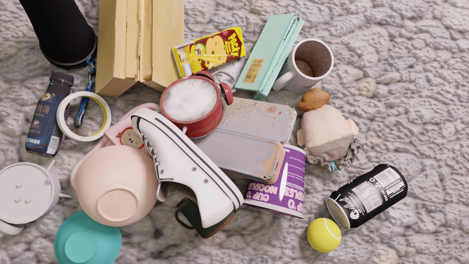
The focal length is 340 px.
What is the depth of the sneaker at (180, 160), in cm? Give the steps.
Edge pixels: (131, 114), (230, 213)
Real size parallel to the image plane: about 23.2 cm
Apparent size = sqrt((230 - 131)^2 + (213 - 114)^2) = 140 px
Distance from the camera = focal length * real size / apparent size = 340 * 23.2 / 140 = 56.3 cm
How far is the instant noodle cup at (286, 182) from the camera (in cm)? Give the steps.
Edge pixels: (286, 144), (286, 215)
Real size parallel to the image plane: about 13.5 cm
Apparent size = 215 - 144 = 71 px
Distance from the camera = focal length * real size / apparent size = 340 * 13.5 / 71 = 64.6 cm
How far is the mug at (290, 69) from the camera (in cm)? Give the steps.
Edge pixels: (322, 41), (293, 92)
Real size parallel to the image plane: about 11.9 cm
Apparent size = sqrt((322 - 293)^2 + (92 - 41)^2) = 59 px
Distance from the camera = focal length * real size / apparent size = 340 * 11.9 / 59 = 68.6 cm
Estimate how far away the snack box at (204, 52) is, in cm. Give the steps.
Edge pixels: (175, 63), (243, 40)
Real size parallel to the image plane: about 14.4 cm
Apparent size = sqrt((243 - 175)^2 + (63 - 40)^2) = 72 px
Distance from the camera = focal length * real size / apparent size = 340 * 14.4 / 72 = 68.0 cm
